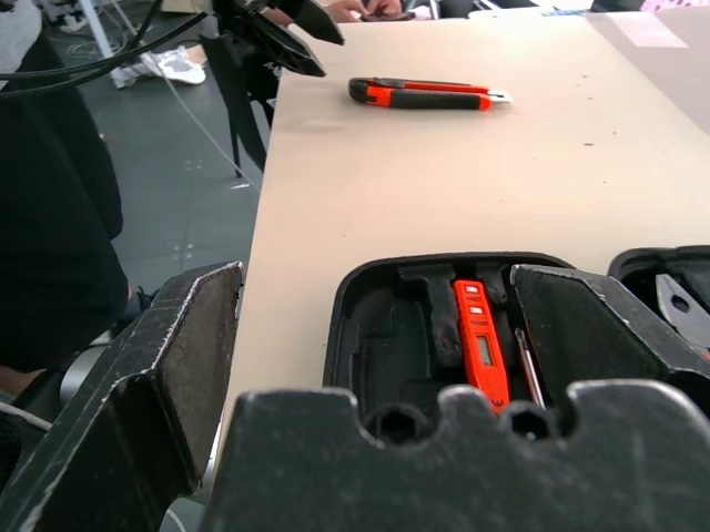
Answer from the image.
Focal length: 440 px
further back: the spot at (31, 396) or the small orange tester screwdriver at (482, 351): The spot at (31, 396).
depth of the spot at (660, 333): 62 millimetres.
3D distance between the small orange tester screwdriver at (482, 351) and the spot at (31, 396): 377 millimetres.
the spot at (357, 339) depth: 226 millimetres.
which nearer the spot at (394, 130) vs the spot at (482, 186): The spot at (482, 186).
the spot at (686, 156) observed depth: 354 millimetres.
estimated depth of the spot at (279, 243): 314 millimetres.
